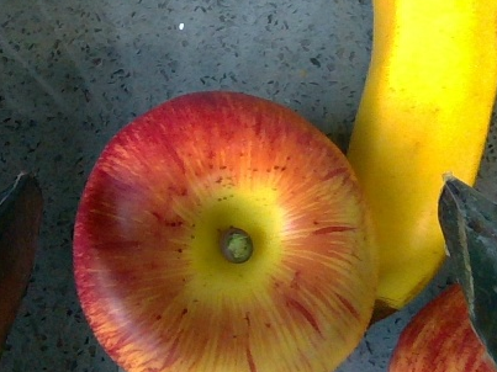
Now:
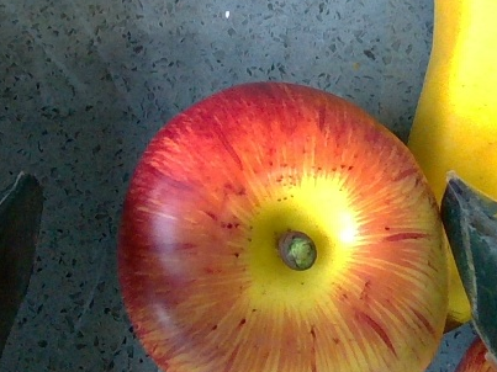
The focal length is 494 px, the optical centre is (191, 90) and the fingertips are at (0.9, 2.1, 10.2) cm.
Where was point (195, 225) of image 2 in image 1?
[141, 224]
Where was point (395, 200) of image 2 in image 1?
[323, 197]
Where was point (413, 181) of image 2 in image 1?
[341, 180]
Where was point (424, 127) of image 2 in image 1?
[363, 129]
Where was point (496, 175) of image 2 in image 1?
[422, 172]
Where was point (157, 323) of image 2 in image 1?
[107, 315]
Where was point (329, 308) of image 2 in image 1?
[263, 296]
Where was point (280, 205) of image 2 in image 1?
[220, 204]
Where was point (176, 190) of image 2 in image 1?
[124, 192]
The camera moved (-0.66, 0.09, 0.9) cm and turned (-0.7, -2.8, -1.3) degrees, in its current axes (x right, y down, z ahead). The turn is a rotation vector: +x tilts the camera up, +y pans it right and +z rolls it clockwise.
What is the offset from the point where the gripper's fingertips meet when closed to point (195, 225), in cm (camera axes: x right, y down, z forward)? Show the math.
Same point in image 1: (141, 224)
Lens distortion: small
With the camera's turn undone = (141, 224) rotated by (0.7, 2.8, 1.3) degrees = (162, 216)
Parallax in x = 162 - 195 = -33 px
Pixels from centre = 162 - 191 = -29 px
Depth = (focal length * move right - pixels from centre * move ahead) / parallax = (494 * (-0.66) - (-29) * 0.9) / (-33) = (-326.04 - (-26.1)) / (-33) = -299.94 / (-33) = 9.1 cm
Right of the camera = (x - centre x) * depth / focal length = (195 - 191) * 9.1 / 494 = 0.1 cm
Down from the camera = (y - centre y) * depth / focal length = (225 - 90) * 9.1 / 494 = 2.5 cm
From the fingertips = (right, down, depth) - fingertips = (0.1, 2.5, 9.1) - (0.9, 2.1, 10.2) = (-0.8, 0.4, -1.1) cm
Between the fingers? yes
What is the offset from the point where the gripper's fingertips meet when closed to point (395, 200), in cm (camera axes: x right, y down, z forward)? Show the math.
Same point in image 1: (323, 197)
Lens distortion: small
With the camera's turn undone = (323, 197) rotated by (0.7, 2.8, 1.3) degrees = (346, 195)
Parallax in x = 346 - 395 = -49 px
Pixels from centre = 346 - 191 = 155 px
Depth = (focal length * move right - pixels from centre * move ahead) / parallax = (494 * (-0.66) - 155 * 0.9) / (-49) = (-326.04 - 139.5) / (-49) = -465.54 / (-49) = 9.5 cm
Right of the camera = (x - centre x) * depth / focal length = (395 - 191) * 9.5 / 494 = 3.9 cm
Down from the camera = (y - centre y) * depth / focal length = (200 - 90) * 9.5 / 494 = 2.1 cm
From the fingertips = (right, down, depth) - fingertips = (3.9, 2.1, 9.5) - (0.9, 2.1, 10.2) = (3.0, 0.0, -0.7) cm
Between the fingers? maybe
